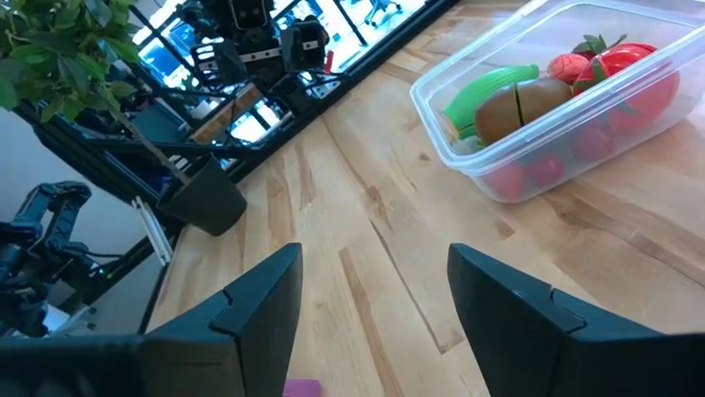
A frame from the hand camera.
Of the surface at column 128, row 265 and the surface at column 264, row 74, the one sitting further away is the surface at column 128, row 265.
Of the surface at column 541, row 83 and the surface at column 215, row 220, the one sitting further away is the surface at column 215, row 220.
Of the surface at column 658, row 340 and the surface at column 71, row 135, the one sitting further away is the surface at column 71, row 135.
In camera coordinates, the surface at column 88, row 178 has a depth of 65.6 cm.
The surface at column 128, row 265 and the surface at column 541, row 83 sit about 83.5 cm from each other.
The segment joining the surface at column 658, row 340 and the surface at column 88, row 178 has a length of 80.7 cm.
